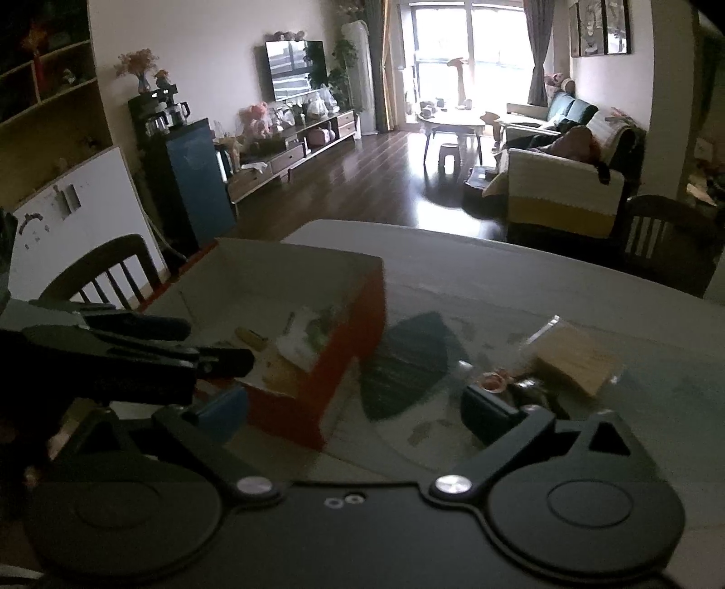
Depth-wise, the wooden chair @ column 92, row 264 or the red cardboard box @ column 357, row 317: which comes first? It's the red cardboard box.
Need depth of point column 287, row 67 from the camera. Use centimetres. The camera is 288 cm from point column 287, row 67.
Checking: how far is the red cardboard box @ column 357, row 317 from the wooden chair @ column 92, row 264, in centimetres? About 89 cm, straight-line.
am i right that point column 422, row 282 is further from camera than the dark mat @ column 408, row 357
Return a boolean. true
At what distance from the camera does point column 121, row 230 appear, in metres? About 1.59 m.
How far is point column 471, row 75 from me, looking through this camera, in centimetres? The camera is 348 cm from point column 471, row 75.
